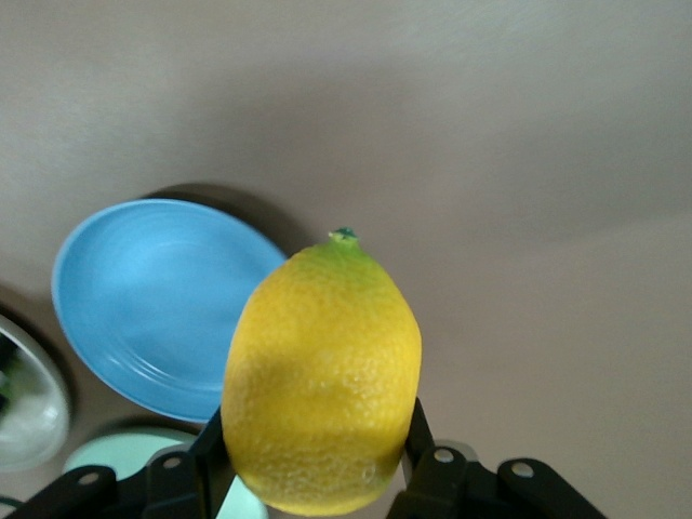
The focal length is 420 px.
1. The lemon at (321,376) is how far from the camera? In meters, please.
0.122 m
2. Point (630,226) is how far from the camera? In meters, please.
0.276 m
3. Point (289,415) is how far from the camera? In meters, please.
0.121 m
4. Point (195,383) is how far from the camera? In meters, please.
0.362 m
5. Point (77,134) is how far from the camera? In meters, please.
0.286 m
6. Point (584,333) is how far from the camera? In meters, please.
0.314 m
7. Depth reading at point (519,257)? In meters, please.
0.293 m
